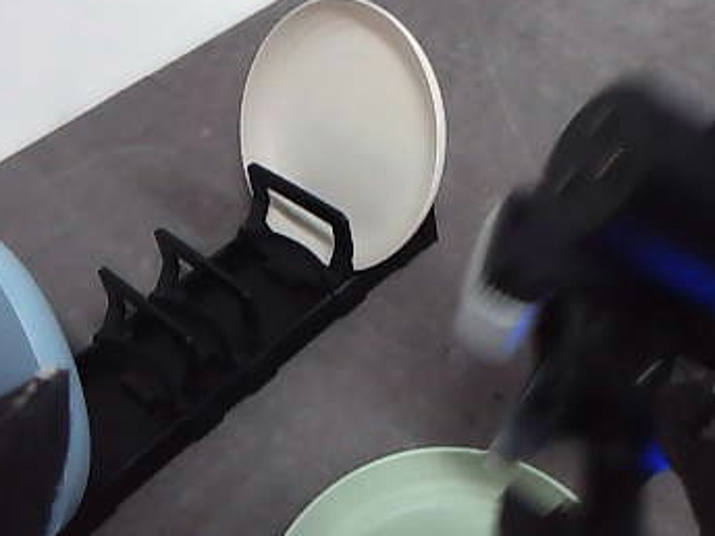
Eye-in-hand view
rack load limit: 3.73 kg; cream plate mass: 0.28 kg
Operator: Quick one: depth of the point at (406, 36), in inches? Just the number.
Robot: 25.1
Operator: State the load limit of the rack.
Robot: 3.73 kg
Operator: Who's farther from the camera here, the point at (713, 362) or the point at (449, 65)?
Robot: point at (449, 65)
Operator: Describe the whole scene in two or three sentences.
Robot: A black dish rack sits diagonally on a grey surface, with a cream plate standing at one end and a light blue dish at the other. A pale green dish is partly visible at the bottom edge. On the right, a dark mechanical device with blue parts is blurred, and a white area fills the top left corner.
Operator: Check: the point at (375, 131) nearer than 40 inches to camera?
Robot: Yes.
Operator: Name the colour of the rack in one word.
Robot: Black
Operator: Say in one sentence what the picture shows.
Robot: A black rack holds a cream plate and a blue dish upright on a grey surface, with a green dish and a blurry black robotic device nearby.
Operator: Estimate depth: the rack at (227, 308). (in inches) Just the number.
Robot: 27.3
